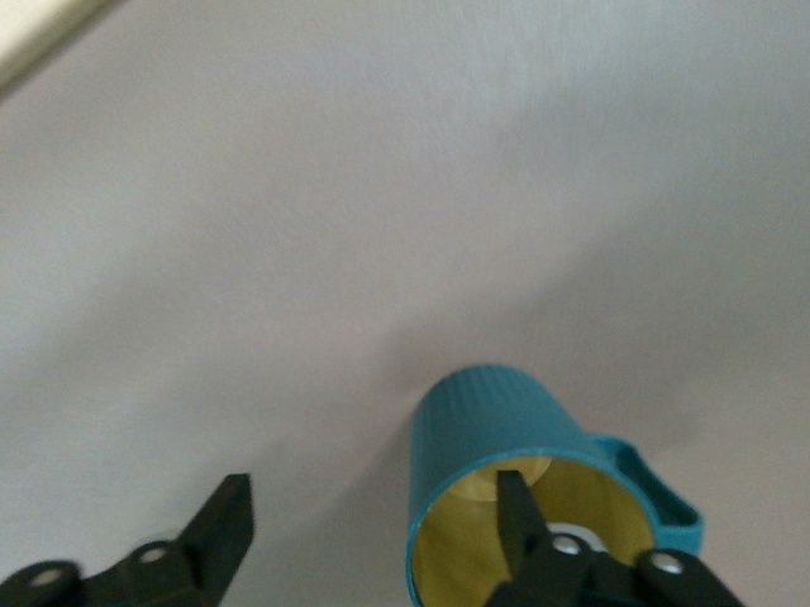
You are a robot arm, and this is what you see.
Aiming the tool tip at the teal ribbed cup at column 487, row 436 without moving forward requires 0.040 m right and 0.011 m up.
